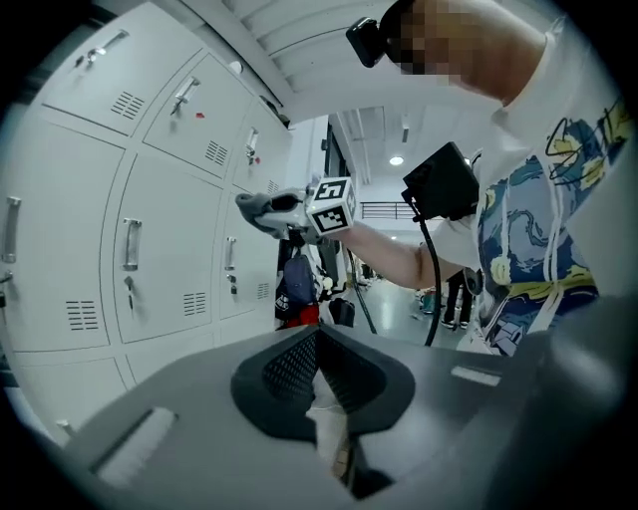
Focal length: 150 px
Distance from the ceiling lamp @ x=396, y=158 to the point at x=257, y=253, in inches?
219.1 in
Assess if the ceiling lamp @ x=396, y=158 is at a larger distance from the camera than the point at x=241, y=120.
yes
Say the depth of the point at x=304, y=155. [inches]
71.0 in
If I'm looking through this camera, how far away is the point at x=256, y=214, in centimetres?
29.0 cm
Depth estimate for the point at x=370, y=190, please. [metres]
5.208 m
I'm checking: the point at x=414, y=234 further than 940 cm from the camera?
no
